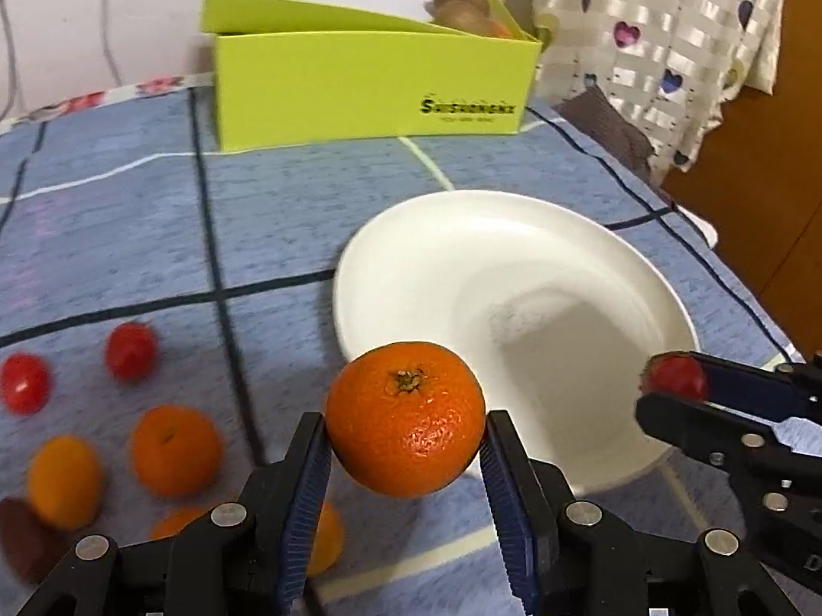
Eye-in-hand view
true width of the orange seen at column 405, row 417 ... 39 millimeters
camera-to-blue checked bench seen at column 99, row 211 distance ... 267 millimeters
